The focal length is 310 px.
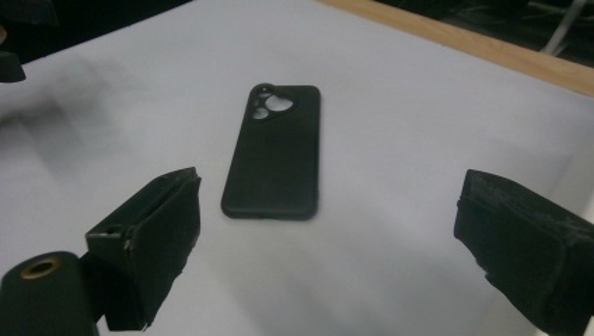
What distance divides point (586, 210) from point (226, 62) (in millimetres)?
387

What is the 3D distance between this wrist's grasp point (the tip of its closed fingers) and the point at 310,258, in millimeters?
122

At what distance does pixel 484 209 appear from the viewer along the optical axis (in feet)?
0.256

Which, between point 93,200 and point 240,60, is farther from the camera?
point 240,60

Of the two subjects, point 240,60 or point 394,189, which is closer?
point 394,189

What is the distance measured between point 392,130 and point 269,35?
0.797 feet

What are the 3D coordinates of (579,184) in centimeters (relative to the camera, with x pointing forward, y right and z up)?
(24.0, 22.4, -1.3)

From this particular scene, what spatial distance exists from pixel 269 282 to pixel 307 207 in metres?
0.060

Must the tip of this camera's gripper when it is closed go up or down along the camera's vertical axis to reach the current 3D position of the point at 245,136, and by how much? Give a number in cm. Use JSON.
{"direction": "up", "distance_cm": 3.6}

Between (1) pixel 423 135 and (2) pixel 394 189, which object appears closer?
(2) pixel 394 189

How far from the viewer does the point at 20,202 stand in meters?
0.267

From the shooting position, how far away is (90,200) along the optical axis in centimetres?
26.4

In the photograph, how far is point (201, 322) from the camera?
0.196 m

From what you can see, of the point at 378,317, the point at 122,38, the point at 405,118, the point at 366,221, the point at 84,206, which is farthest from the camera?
the point at 122,38

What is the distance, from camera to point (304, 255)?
8.68 inches

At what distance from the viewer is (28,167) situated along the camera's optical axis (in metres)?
0.294

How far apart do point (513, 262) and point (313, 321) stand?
0.149 metres

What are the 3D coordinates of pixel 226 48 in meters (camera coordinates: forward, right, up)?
(0.417, -0.096, 0.163)

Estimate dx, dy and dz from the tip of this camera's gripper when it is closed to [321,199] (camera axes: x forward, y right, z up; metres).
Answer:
(0.137, 0.012, -0.020)

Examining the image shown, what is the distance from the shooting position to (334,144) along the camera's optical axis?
288 mm

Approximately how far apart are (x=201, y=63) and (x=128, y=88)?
0.307 ft

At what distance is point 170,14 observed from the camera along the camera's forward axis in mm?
500

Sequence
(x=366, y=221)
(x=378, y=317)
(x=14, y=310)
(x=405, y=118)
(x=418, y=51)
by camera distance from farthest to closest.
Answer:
(x=418, y=51)
(x=405, y=118)
(x=366, y=221)
(x=378, y=317)
(x=14, y=310)

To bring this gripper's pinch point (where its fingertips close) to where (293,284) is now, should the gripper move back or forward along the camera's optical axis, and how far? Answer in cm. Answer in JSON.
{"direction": "forward", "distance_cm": 9.5}

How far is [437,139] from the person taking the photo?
285mm

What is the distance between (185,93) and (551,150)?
1.224ft

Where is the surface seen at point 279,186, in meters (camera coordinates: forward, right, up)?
(0.248, -0.014, -0.016)
